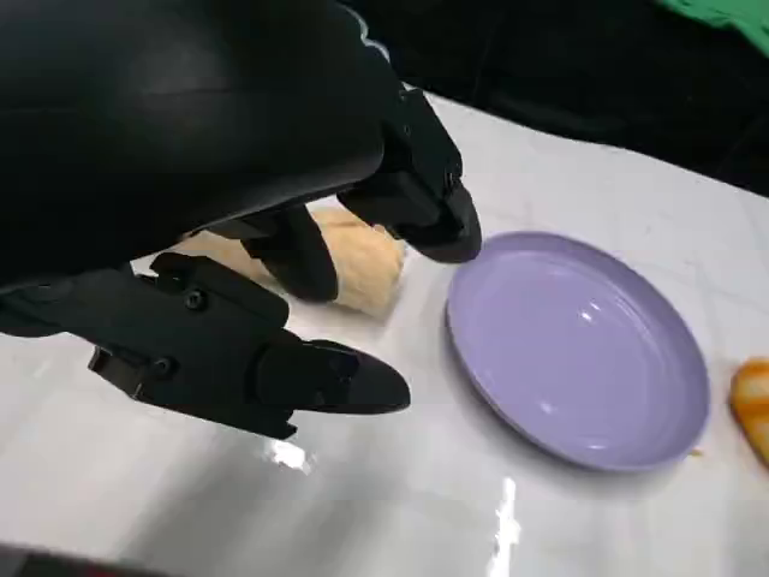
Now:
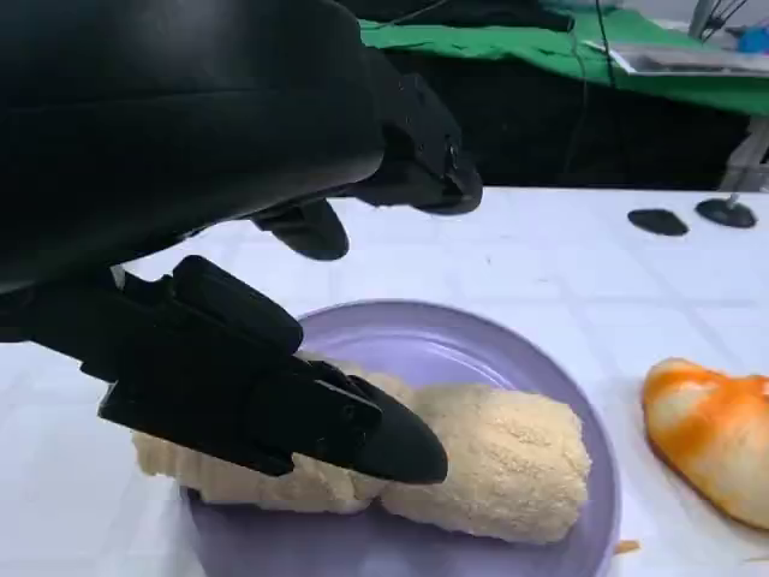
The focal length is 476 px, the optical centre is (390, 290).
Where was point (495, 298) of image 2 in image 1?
[646, 264]
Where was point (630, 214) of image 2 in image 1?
out of view
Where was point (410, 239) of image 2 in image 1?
[587, 190]
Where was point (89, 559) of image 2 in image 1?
[376, 343]
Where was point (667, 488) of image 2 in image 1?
[732, 435]
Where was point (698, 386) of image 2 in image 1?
out of view
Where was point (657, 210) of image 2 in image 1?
out of view
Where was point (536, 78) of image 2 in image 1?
[745, 58]
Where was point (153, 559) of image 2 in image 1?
[412, 357]
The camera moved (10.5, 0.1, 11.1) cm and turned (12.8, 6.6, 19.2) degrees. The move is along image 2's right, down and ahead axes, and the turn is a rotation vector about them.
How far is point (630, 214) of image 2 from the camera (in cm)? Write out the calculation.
In image 1: out of view, so can't triangulate
Depth: about 48.4 cm
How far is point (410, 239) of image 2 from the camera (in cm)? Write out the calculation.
In image 1: (587, 190)
Lens distortion: small
With the camera's turn undone = (587, 190) rotated by (-12.8, -6.6, -19.2) degrees = (498, 251)
Shift in x = 498 - 410 = 88 px
Pixels from centre = 498 - 390 = 108 px
Depth = (focal length * move right - pixels from centre * move ahead) / shift = (476 * 10.5 - 108 * 11.1) / 88 = (4998 - 1198.8) / 88 = 3799.2 / 88 = 43.2 cm
